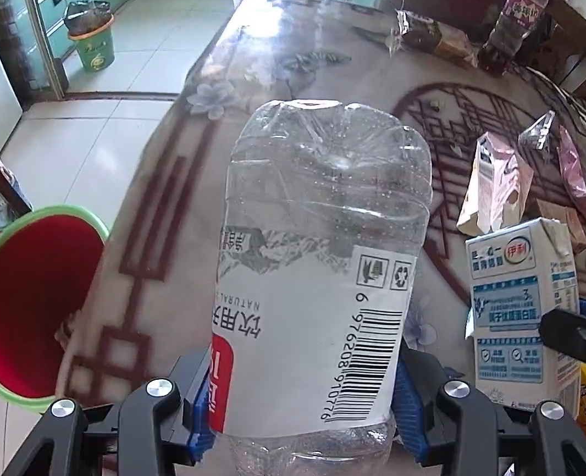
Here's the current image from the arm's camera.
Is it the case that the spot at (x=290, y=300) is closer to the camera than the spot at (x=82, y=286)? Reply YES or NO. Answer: YES
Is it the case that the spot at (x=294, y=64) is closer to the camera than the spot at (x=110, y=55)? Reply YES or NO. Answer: YES
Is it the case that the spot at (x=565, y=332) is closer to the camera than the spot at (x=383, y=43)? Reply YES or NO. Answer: YES
